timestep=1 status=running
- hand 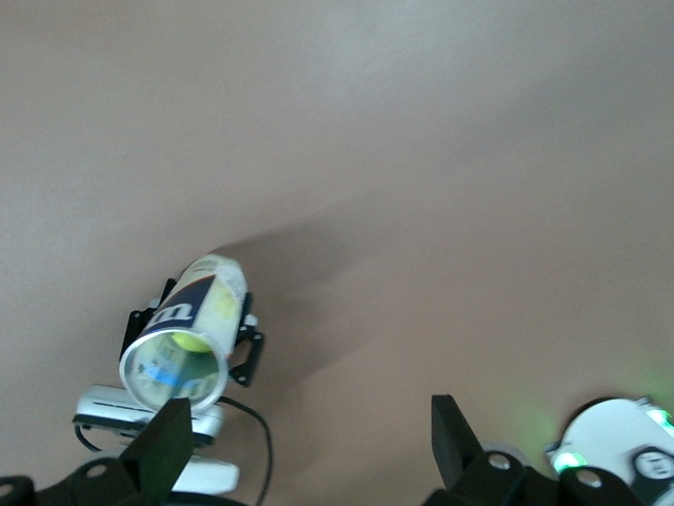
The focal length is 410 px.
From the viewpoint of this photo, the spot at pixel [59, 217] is 45 centimetres away.
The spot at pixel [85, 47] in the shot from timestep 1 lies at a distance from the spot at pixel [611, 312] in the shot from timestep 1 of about 74 centimetres.
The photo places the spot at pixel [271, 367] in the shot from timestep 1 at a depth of 54 centimetres.
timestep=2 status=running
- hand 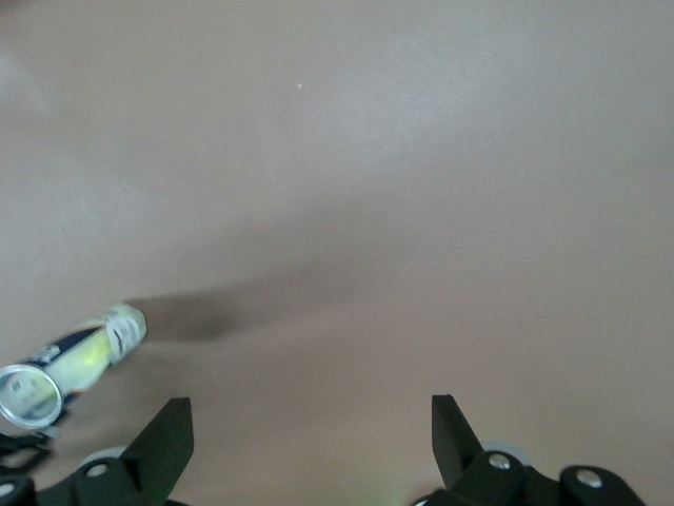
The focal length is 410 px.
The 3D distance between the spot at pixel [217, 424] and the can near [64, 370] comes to 29 centimetres.
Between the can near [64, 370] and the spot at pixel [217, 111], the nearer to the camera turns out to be the can near [64, 370].
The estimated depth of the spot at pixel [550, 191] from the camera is 57 centimetres.
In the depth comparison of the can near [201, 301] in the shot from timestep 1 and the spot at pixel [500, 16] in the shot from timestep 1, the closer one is the can near [201, 301] in the shot from timestep 1.
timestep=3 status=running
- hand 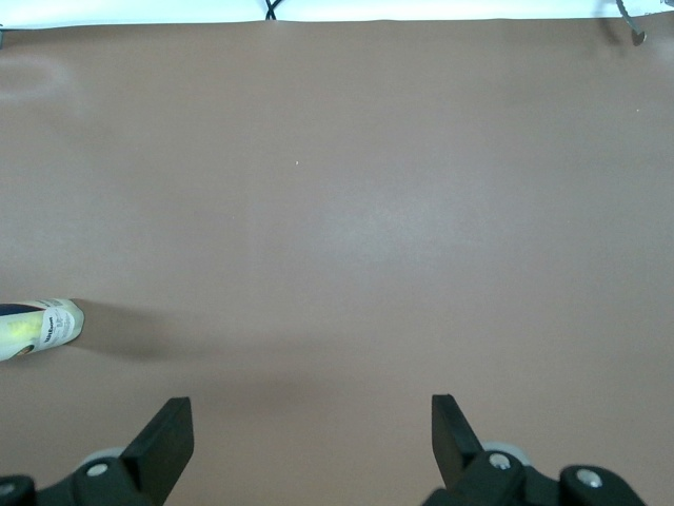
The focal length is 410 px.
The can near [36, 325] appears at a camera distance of 55 centimetres.
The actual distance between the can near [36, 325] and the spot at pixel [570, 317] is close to 79 centimetres.
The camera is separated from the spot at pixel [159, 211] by 66 centimetres.
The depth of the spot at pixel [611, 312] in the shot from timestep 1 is 59 centimetres.
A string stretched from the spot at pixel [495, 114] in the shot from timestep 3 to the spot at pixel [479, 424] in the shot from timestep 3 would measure 50 centimetres.
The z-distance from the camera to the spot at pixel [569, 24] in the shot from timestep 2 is 52 centimetres.
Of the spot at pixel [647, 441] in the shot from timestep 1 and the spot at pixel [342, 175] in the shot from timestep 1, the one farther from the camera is the spot at pixel [647, 441] in the shot from timestep 1.
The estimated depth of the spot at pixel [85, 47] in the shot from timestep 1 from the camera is 41 centimetres.
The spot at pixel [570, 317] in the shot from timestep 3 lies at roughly 65 centimetres from the camera.
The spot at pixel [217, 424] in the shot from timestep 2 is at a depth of 69 centimetres.
